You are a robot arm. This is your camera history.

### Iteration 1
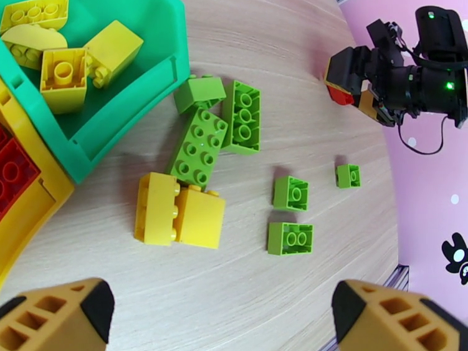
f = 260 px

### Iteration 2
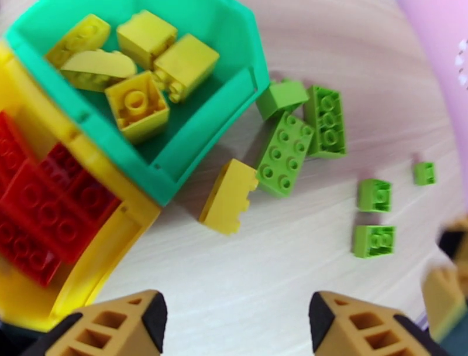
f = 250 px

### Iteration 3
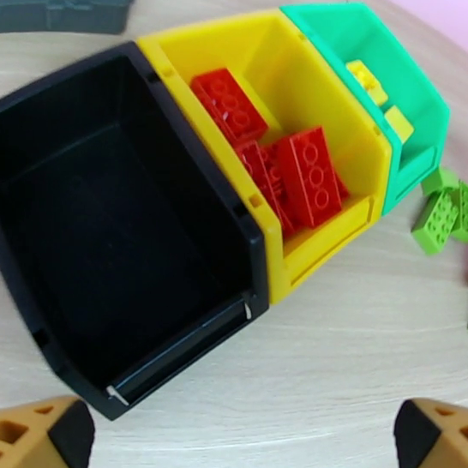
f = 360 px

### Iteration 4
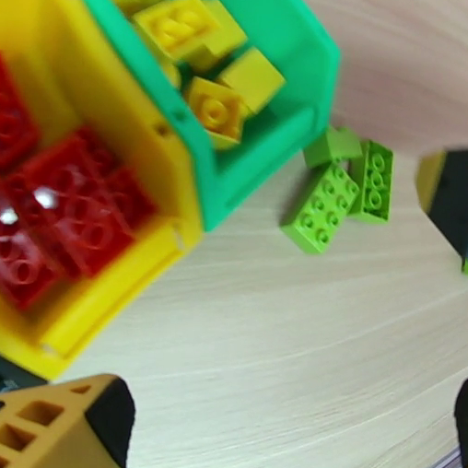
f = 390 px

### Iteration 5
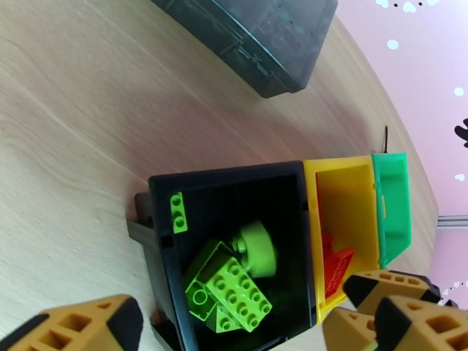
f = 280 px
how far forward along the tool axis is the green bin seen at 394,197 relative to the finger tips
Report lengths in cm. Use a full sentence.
For the fingertips to be even with the green bin seen at 394,197, the arm must advance 26.8cm.
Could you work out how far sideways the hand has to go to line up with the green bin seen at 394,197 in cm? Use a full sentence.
The left-right offset of the green bin seen at 394,197 with respect to the end effector is 20.6cm to the right.
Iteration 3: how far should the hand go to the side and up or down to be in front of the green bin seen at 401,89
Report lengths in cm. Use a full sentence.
The end effector points straight at the green bin seen at 401,89 after shifting 15.6cm to the right and 8.1cm up.
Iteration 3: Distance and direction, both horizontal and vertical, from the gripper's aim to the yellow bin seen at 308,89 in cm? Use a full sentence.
In the plane at right angles to the fingers, the tool must move to align with the yellow bin seen at 308,89 by 4.9cm to the right and 7.3cm up.
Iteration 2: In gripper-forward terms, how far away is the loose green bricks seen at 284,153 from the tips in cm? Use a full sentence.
The remaining forward travel before the fingers are even with the loose green bricks seen at 284,153 is 11.9cm.
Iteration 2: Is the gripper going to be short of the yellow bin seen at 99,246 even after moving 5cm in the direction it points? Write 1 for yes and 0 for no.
0
